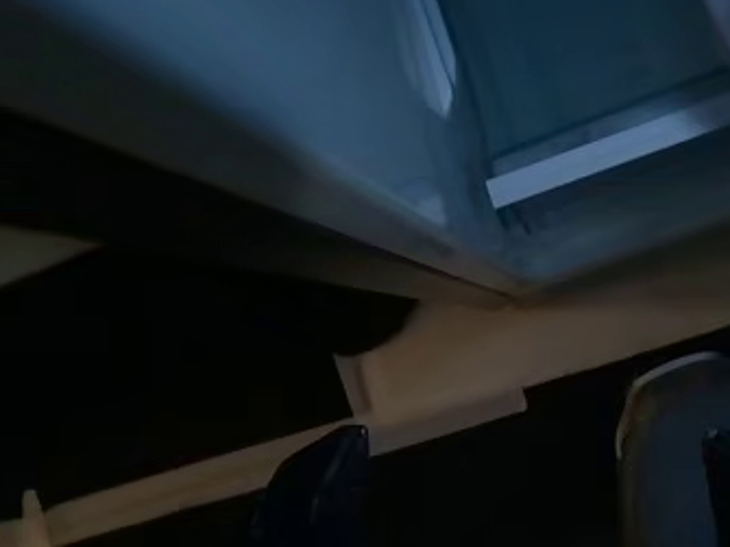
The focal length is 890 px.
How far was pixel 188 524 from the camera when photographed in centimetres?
71.0

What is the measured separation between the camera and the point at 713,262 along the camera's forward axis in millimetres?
612

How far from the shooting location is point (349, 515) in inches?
3.72

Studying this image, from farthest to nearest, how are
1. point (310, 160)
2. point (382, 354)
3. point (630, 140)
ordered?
point (382, 354)
point (630, 140)
point (310, 160)

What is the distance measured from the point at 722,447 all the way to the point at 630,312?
1.792 feet

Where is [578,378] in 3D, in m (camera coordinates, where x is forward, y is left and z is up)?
(0.635, -0.158, -0.077)

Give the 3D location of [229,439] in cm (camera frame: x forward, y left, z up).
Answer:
(70.3, 10.5, -13.1)

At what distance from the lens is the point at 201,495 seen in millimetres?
707

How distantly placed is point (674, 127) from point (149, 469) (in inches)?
20.69

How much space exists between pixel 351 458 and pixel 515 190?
0.27m

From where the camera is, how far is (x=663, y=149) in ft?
1.13

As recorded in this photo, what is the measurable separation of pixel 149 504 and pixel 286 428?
0.437 ft

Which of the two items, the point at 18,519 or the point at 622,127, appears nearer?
the point at 622,127

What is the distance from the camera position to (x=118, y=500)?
726 millimetres

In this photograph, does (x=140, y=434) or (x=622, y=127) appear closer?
(x=622, y=127)

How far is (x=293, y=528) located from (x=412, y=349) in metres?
0.59

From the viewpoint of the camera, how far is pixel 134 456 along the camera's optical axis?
28.49 inches

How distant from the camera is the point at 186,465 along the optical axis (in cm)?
71.2

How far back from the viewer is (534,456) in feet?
2.10

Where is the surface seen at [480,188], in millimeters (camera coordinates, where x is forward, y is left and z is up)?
(370, -49, 36)

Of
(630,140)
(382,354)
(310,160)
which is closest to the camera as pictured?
(310,160)

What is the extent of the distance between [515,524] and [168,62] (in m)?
0.58
